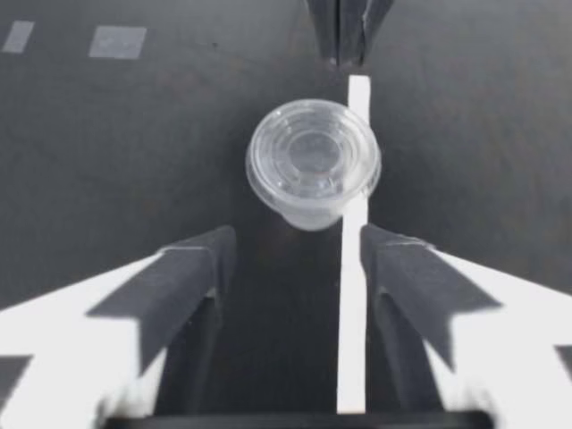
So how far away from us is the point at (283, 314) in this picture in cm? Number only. 20.1
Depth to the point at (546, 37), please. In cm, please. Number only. 26.0
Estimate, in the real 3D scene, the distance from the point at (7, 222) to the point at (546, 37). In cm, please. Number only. 24.3
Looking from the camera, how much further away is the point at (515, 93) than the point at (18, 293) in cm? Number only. 4.2
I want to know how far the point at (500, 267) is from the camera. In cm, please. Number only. 20.9
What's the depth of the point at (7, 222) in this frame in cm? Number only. 21.7
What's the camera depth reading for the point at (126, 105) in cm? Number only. 24.2
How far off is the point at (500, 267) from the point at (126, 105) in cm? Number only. 16.5
